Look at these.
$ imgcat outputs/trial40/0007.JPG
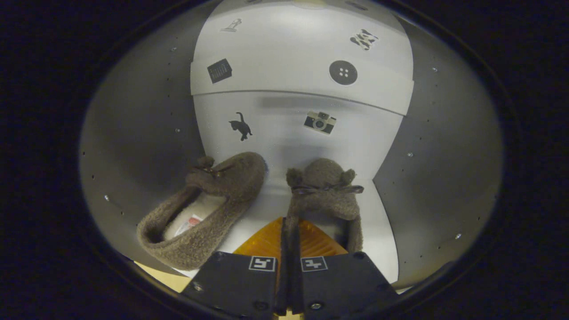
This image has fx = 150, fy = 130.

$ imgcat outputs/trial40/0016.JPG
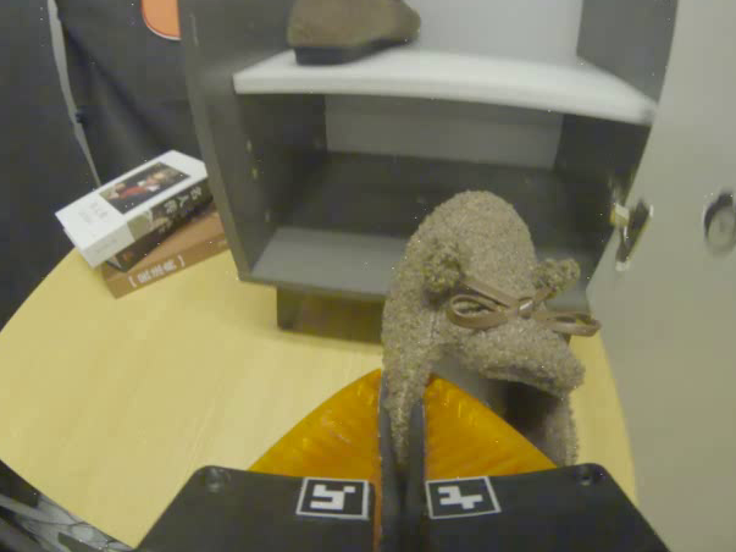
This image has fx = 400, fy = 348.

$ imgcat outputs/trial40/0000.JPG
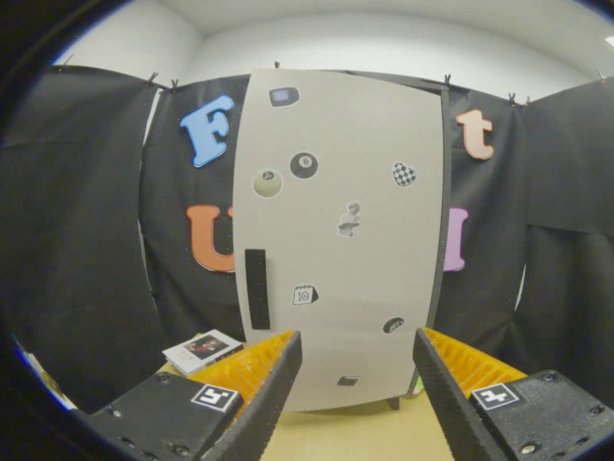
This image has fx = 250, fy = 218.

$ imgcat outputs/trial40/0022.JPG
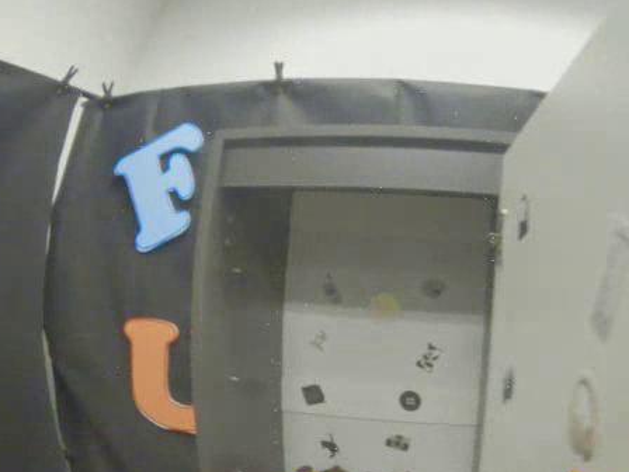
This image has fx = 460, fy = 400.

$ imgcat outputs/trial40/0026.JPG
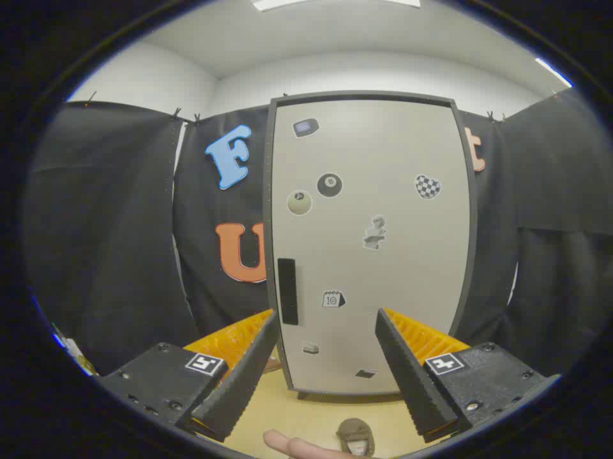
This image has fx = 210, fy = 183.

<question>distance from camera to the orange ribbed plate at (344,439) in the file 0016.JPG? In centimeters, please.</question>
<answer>About 10.6 centimetres.</answer>
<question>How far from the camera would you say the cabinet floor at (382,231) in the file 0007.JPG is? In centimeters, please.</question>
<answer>16.1 centimetres or so.</answer>
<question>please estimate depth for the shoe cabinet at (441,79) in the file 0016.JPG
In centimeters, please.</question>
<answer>Approximately 26.1 centimetres.</answer>
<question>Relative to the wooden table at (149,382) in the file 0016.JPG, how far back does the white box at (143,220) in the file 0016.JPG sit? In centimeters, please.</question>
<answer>Approximately 10.0 centimetres.</answer>
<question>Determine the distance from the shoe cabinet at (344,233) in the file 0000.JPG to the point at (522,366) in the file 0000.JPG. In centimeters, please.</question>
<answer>It comes to 117.9 centimetres.</answer>
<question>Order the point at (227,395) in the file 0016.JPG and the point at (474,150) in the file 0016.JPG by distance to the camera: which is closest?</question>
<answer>That's the point at (227,395) in the file 0016.JPG.</answer>
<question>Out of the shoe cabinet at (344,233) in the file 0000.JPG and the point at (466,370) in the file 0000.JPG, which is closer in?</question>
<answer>It looks like the point at (466,370) in the file 0000.JPG is nearer.</answer>
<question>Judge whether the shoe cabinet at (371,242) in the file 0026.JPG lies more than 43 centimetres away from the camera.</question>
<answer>No</answer>
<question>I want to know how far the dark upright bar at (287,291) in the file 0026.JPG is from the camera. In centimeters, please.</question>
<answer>36.4 centimetres from the camera.</answer>
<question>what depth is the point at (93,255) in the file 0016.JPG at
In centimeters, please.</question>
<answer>Roughly 48.6 centimetres from the viewpoint.</answer>
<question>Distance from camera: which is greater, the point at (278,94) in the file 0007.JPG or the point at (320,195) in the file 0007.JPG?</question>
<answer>I'd go with the point at (278,94) in the file 0007.JPG.</answer>
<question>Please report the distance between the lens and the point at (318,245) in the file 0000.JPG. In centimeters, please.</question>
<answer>Somewhere near 32.1 centimetres.</answer>
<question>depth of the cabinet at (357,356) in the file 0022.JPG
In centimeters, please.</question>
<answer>Maybe 78.3 centimetres.</answer>
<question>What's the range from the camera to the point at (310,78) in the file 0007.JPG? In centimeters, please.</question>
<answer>Close to 15.4 centimetres.</answer>
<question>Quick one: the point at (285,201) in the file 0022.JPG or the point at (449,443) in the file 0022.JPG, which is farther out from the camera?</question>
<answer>It would be the point at (285,201) in the file 0022.JPG.</answer>
